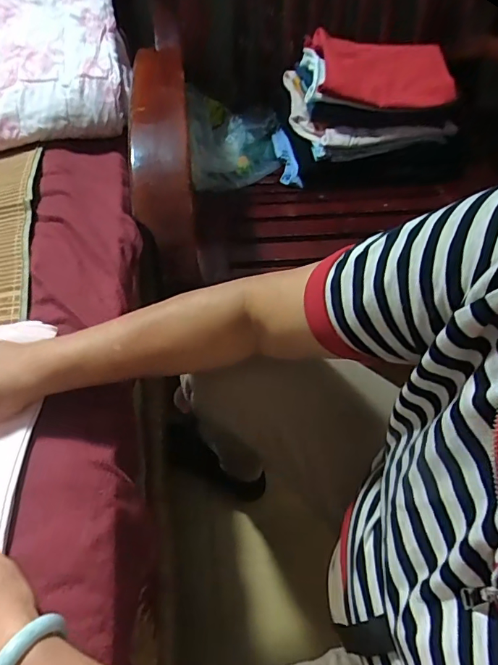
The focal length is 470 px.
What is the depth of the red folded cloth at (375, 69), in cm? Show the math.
Edges: (324, 65), (455, 84)
Actual size ≈ 23.6 cm
Apparent size = √((455 - 324)² + (84 - 65)²) = 132 px
Distance from the camera = focal length × actual size / apparent size = 470 × 23.6 / 132 = 84.0 cm
